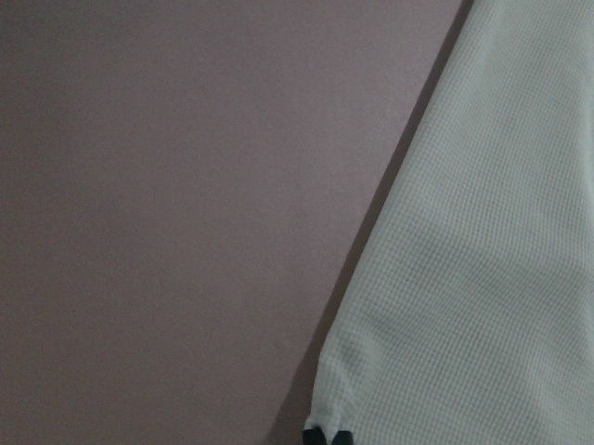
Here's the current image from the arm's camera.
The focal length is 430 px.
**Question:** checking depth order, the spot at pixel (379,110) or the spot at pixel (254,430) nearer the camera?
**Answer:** the spot at pixel (254,430)

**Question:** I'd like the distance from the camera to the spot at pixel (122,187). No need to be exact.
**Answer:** 15 cm

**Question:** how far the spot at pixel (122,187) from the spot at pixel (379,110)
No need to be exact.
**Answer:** 11 cm

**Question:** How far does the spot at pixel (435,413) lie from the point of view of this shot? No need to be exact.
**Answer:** 18 cm

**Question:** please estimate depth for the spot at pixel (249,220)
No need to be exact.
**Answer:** 16 cm

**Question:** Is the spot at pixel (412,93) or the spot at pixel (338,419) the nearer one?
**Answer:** the spot at pixel (338,419)

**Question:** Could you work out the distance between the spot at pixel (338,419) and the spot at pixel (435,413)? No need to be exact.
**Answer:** 4 cm

